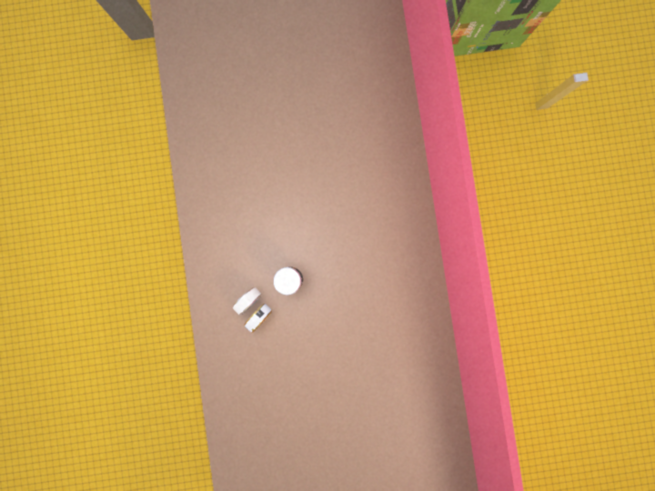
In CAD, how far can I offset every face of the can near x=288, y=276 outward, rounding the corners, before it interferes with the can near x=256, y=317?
Around 2.4 inches
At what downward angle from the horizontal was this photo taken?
Around 88 deg
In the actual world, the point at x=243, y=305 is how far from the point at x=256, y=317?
Around 2.0 inches
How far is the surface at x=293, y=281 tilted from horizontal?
Around 0 deg
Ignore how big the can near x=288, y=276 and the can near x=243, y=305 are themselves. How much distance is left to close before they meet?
Around 2.1 inches
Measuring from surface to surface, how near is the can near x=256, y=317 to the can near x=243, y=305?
Around 0.8 inches
